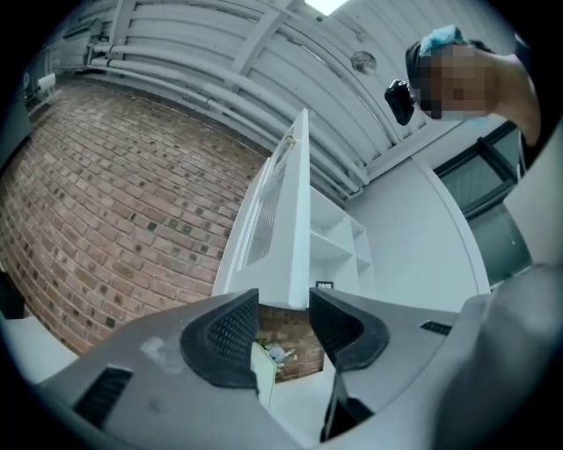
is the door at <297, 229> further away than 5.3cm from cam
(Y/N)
Y
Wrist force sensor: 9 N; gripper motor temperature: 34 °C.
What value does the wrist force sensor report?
9 N
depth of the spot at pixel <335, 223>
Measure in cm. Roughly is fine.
99cm
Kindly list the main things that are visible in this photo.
Visible are a brick wall, a ribbed ceiling with pipes, a ceiling light, a white cabinet with shelves, a dark-framed window, a person and a gripper.
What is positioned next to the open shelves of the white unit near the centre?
An open white door with an inset panel is next to the shelves.
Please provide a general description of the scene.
The photo is a wide-angle view of an indoor space with a brick wall and a pale ribbed ceiling crossed by pipes. A white cabinet with its door open stands near the centre, behind the two dark-padded fingers of a gripper. A person with a pixelated face leans in at the upper right.
